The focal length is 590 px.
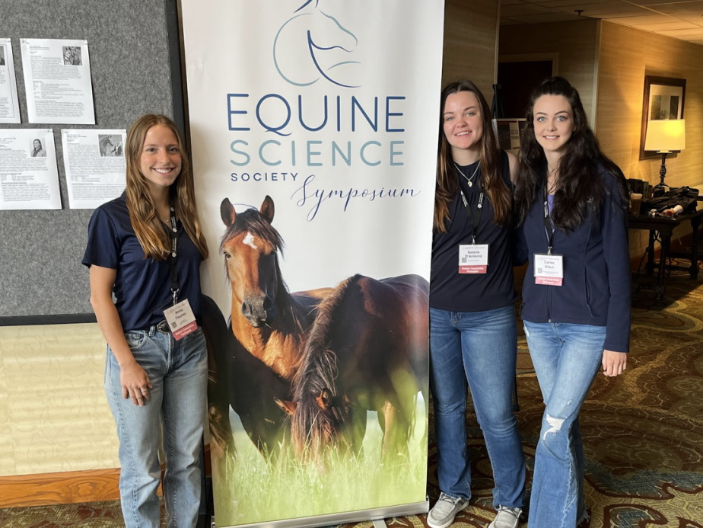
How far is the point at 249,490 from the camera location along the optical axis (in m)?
2.05

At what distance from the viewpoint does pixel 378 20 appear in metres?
1.85

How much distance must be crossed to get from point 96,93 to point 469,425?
224 centimetres

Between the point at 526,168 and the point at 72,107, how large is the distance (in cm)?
150

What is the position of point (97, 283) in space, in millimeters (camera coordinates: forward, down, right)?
(1633, 55, -706)

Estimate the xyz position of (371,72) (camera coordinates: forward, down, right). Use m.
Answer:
(1.88, -0.60, 0.06)

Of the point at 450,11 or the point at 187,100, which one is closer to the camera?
the point at 187,100

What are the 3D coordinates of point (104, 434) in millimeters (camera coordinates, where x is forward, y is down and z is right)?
(2342, 678, -982)

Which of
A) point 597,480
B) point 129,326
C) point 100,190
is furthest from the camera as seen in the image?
point 597,480

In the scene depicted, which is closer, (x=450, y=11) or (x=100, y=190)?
(x=100, y=190)

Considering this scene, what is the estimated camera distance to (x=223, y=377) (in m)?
1.97

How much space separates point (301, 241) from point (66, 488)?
4.67 feet

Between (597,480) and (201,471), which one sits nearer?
(201,471)

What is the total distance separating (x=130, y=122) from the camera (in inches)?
79.2

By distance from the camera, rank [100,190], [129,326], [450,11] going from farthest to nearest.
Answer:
[450,11] → [100,190] → [129,326]

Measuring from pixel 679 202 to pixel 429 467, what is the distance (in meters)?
4.36

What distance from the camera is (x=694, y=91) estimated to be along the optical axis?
7743 millimetres

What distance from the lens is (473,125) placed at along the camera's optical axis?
6.21 ft

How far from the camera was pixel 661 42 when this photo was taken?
6868 millimetres

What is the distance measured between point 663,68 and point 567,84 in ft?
20.4

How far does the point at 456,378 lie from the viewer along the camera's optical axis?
2.12 metres

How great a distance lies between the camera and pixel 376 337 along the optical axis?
2059 millimetres

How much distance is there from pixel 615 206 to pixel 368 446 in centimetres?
114
